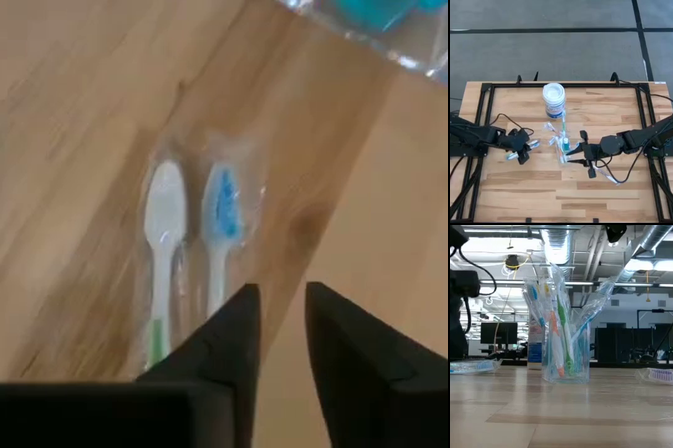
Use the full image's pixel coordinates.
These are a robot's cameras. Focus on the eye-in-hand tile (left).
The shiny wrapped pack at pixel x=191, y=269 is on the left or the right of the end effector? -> left
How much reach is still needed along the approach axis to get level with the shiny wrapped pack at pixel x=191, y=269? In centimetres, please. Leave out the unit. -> 3.8
